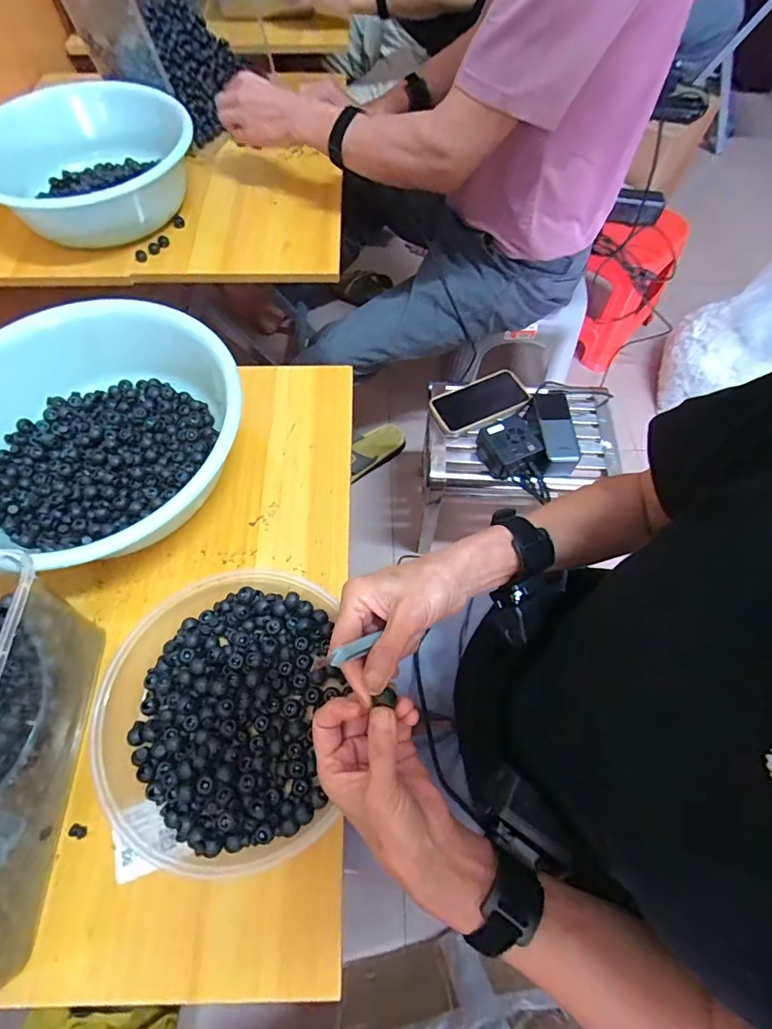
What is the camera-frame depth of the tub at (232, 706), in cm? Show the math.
Edges: (221, 575), (221, 878)
True size parallel to the image plane ≈ 25.9 cm
Apparent size = 878 - 575 = 303 px
Focal length ≈ 460 px
Distance from the camera = focal length · true size / apparent size = 460 · 25.9 / 303 = 39.3 cm
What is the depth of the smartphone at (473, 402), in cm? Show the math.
Edges: (434, 420), (523, 385)
True size parallel to the image plane ≈ 16.2 cm
Apparent size = √((523 - 434)² + (420 - 385)²) = 96 px
Distance from the camera = focal length · true size / apparent size = 460 · 16.2 / 96 = 77.6 cm
